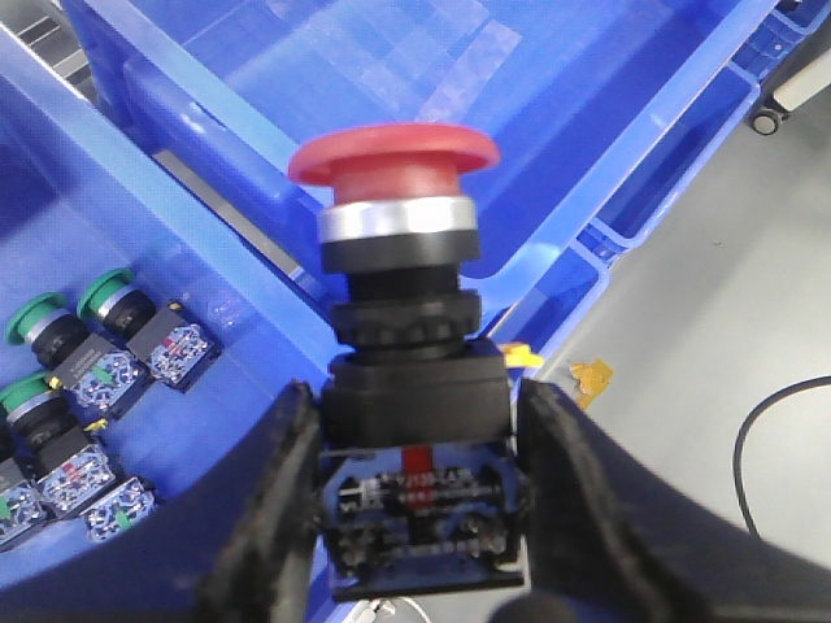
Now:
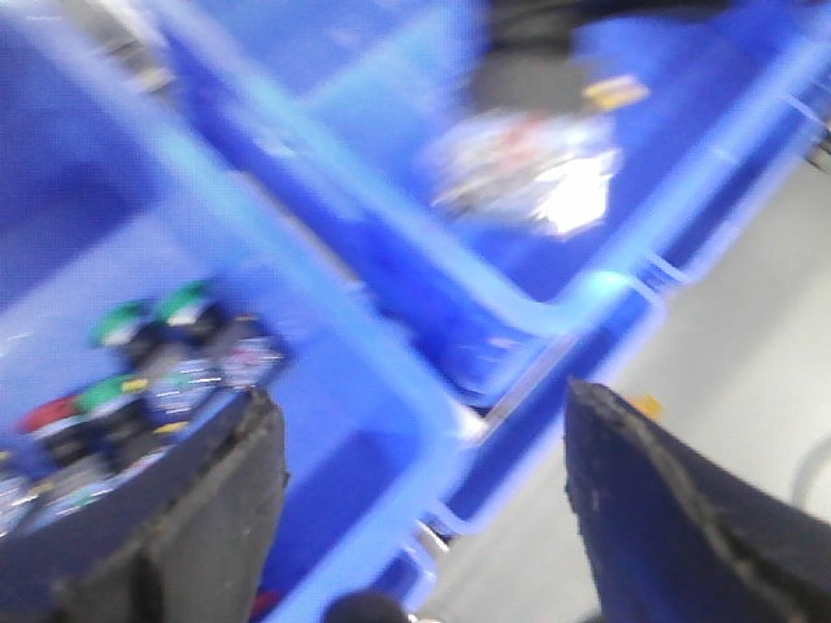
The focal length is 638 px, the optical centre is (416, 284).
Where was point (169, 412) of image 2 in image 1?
[95, 409]
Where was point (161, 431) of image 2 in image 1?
[85, 430]
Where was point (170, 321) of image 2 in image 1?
[94, 311]
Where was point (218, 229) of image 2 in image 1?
[136, 211]
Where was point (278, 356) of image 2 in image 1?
[210, 345]
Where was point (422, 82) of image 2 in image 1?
[358, 53]
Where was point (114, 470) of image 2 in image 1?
[36, 474]
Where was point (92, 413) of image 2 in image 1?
[14, 414]
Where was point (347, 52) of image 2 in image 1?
[283, 22]
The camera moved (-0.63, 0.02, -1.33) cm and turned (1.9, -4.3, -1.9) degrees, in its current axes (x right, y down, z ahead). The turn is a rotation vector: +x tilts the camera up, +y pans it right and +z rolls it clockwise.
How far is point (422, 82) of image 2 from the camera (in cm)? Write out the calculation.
Match in image 1: (358, 53)
Lens distortion: small
Without the rotation = (358, 53) rotated by (-1.9, 4.3, 1.9) degrees = (414, 76)
Parallax in x = 414 - 422 = -8 px, too small to triangulate
Depth ≈ 51.5 cm
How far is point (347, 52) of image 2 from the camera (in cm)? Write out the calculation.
Match in image 1: (283, 22)
Lens distortion: small
Without the rotation = (283, 22) rotated by (-1.9, 4.3, 1.9) degrees = (342, 46)
Parallax in y = 46 - 52 = -6 px, too small to triangulate
Depth ≈ 50.4 cm
